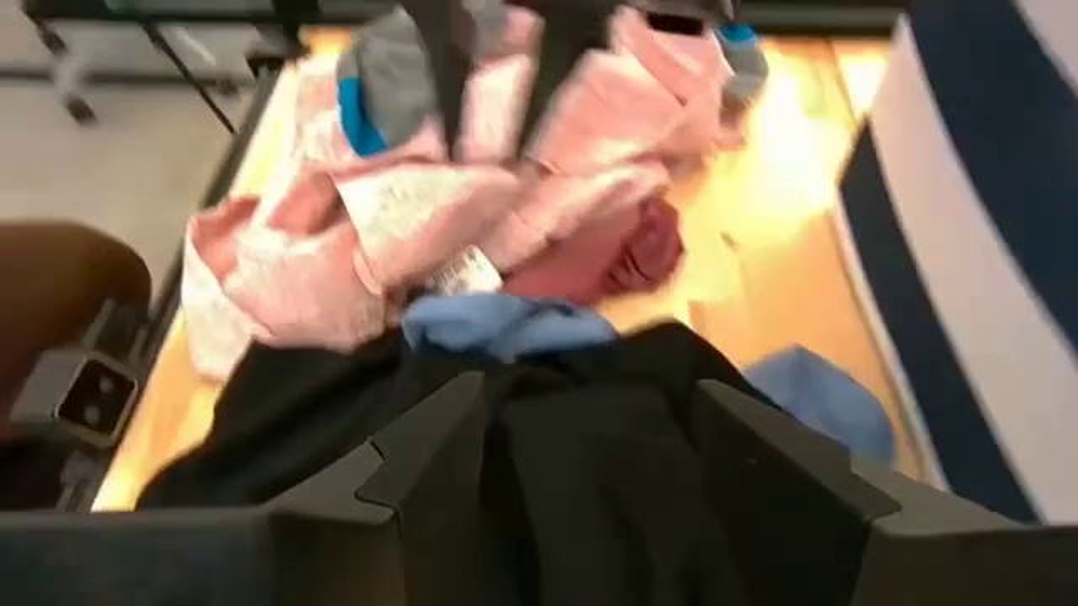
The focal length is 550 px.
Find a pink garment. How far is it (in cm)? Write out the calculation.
Location: (619, 255)
Edges: (580, 231), (610, 295)
Size in the image = sqrt((610 - 580)**2 + (295 - 231)**2) = 71 px
Actual size ~ 5.0 cm
Distance = focal length * actual size / size in the image = 550 * 5.0 / 71 = 38.7 cm
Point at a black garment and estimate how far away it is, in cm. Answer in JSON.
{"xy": [608, 537], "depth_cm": 21.2}
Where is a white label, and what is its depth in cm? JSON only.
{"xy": [469, 275], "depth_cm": 36.6}
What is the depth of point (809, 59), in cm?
54.0
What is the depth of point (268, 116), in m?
0.494
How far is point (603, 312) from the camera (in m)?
0.386
